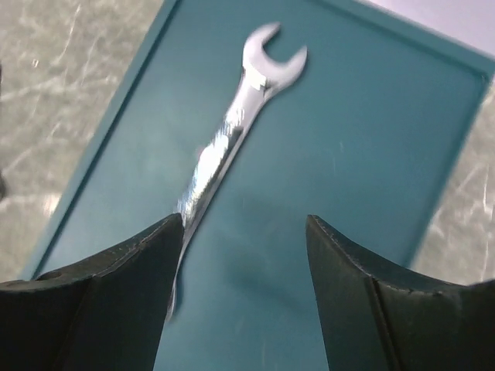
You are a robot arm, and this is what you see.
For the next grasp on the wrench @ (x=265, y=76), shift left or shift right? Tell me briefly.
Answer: Confirmed: right.
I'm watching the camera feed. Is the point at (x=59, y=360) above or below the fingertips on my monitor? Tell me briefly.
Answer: The point at (x=59, y=360) appears below the fingertips in the image.
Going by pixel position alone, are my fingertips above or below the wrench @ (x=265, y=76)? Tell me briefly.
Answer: The fingertips appear below the wrench @ (x=265, y=76) in the photo.
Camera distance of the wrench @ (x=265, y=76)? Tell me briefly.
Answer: Close to 20.6 cm.
